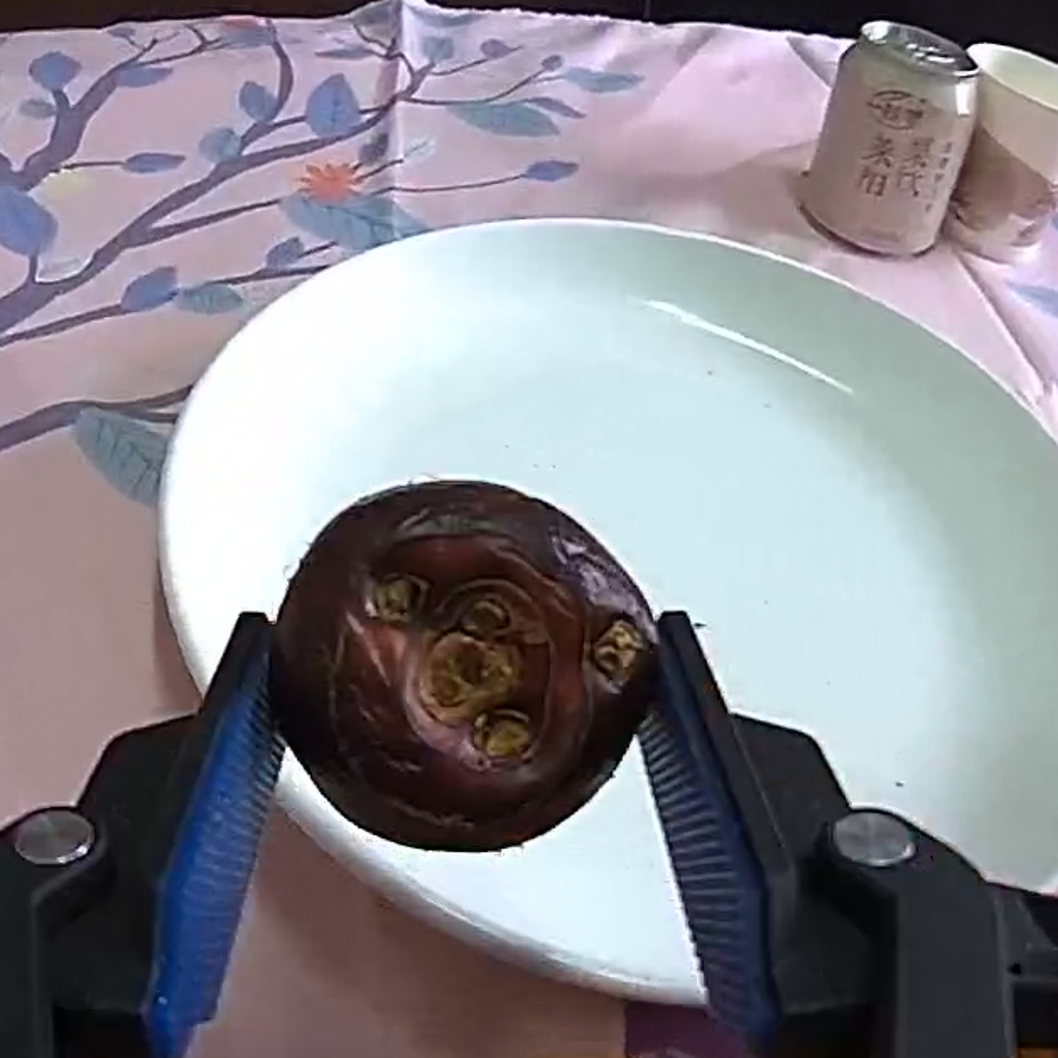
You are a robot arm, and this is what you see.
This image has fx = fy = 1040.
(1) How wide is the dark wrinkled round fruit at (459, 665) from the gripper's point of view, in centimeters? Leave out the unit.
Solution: 4.0
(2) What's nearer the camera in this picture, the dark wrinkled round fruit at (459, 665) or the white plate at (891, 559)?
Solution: dark wrinkled round fruit
